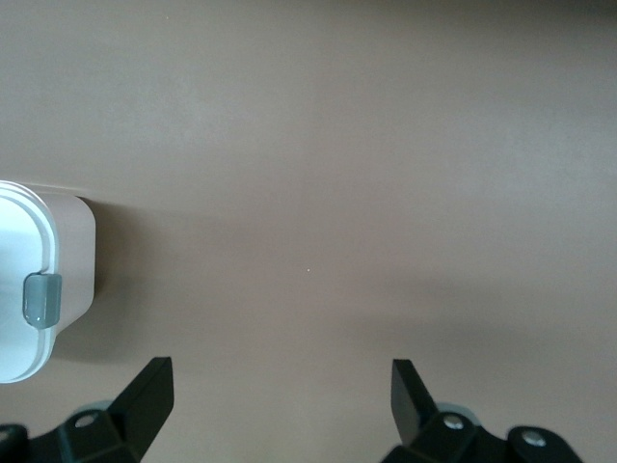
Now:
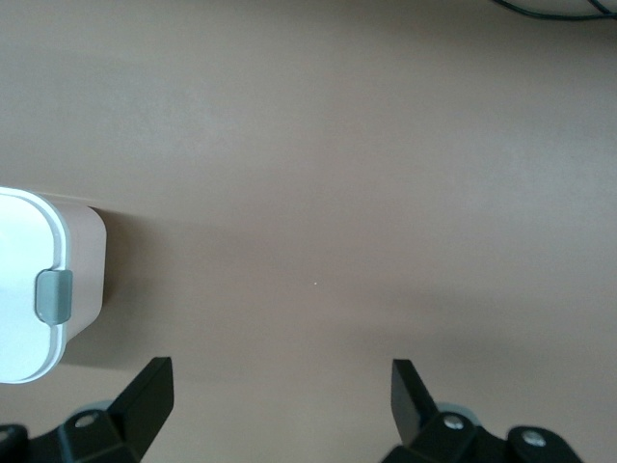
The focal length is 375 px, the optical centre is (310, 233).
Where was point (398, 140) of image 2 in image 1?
[391, 122]
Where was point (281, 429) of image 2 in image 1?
[279, 418]
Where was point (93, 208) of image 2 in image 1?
[80, 198]
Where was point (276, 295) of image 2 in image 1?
[270, 284]
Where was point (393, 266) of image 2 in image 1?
[388, 252]
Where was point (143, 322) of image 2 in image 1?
[135, 314]
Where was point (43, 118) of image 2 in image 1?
[25, 106]
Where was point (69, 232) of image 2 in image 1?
[55, 223]
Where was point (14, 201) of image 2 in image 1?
out of view
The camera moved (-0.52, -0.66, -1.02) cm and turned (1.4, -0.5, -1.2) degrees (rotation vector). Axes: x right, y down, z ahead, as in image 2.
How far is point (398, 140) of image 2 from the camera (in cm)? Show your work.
Match in image 1: (391, 122)
Lens distortion: small
Corrected for the turn = (391, 122) rotated by (-1.4, 0.5, 1.2) degrees = (396, 133)
Parallax in y = 133 - 140 = -7 px, too small to triangulate
Estimated depth ≈ 56.1 cm
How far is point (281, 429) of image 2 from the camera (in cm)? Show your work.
Match in image 1: (279, 418)
Lens distortion: small
Corrected for the turn = (279, 418) rotated by (-1.4, 0.5, 1.2) degrees = (278, 429)
Parallax in x = 278 - 281 = -3 px, too small to triangulate
Estimated depth ≈ 61.0 cm
